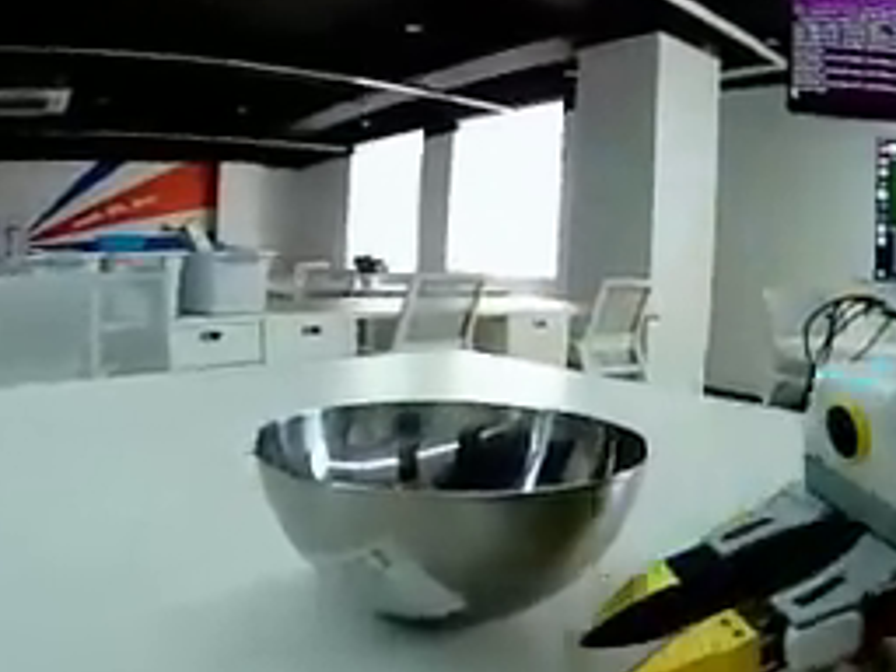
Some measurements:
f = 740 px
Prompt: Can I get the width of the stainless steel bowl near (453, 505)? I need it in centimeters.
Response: ~15.6 centimetres.

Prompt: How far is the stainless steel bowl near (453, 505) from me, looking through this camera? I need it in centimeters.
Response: ~28.1 centimetres.

